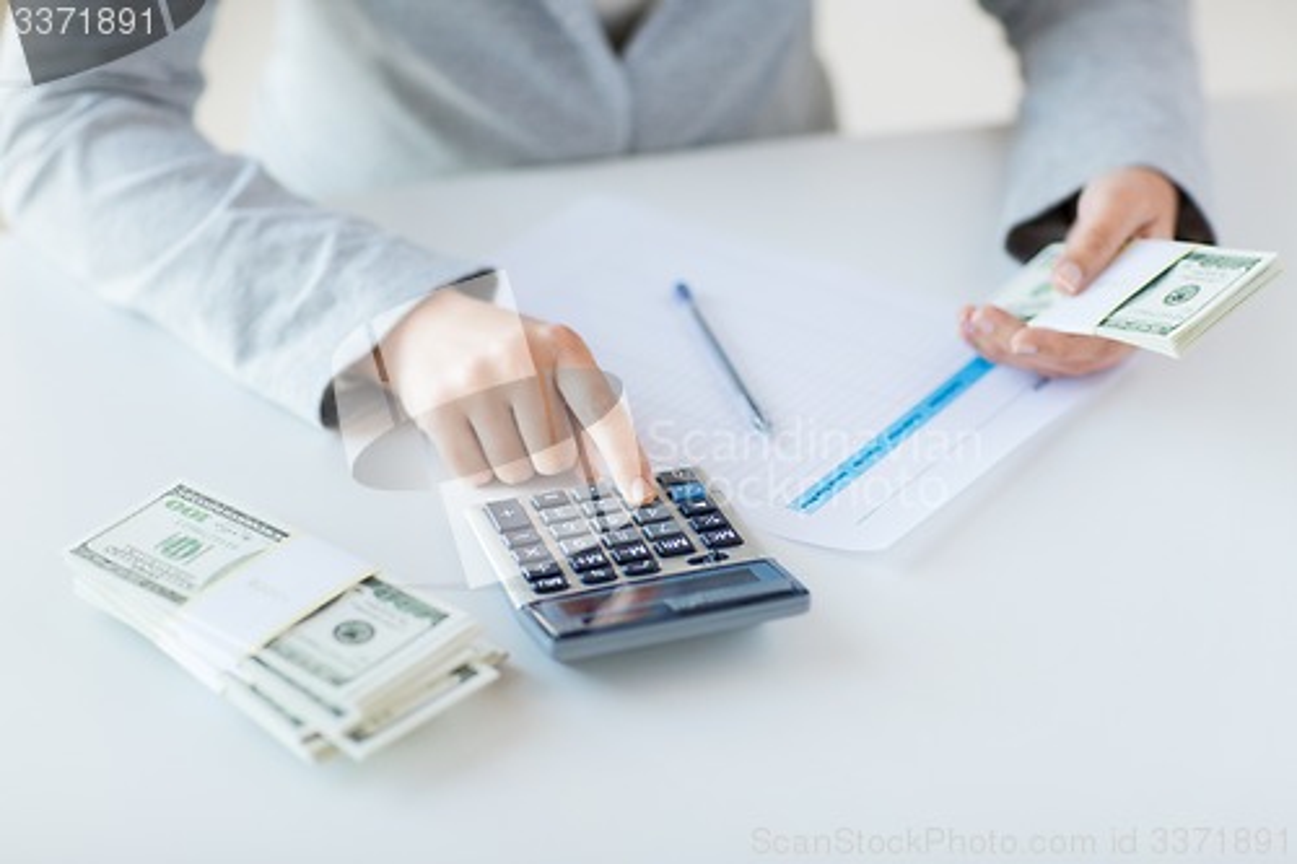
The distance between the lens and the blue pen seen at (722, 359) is 103.6 centimeters.
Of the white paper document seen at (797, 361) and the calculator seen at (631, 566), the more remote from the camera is the white paper document.
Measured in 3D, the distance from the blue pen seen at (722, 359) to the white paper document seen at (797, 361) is 3.5 centimeters.
